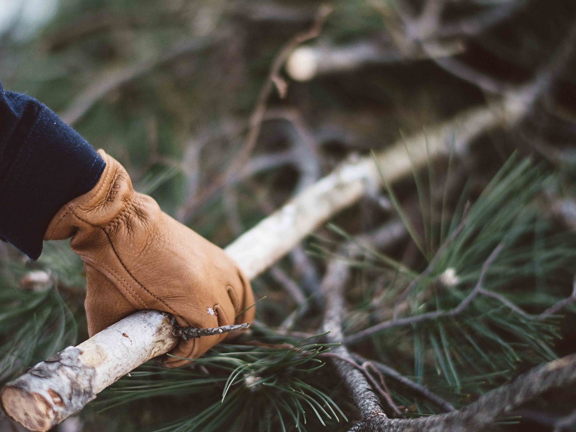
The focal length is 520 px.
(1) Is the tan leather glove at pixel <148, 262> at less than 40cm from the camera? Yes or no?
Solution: yes
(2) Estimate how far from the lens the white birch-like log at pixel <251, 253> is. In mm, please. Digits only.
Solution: 403
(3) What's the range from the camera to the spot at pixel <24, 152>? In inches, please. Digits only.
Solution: 11.7
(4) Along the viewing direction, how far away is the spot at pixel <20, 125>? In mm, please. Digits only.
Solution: 297
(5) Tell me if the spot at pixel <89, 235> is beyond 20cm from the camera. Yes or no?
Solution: yes
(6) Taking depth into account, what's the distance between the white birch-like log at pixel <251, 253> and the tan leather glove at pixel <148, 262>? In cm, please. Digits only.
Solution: 11.3
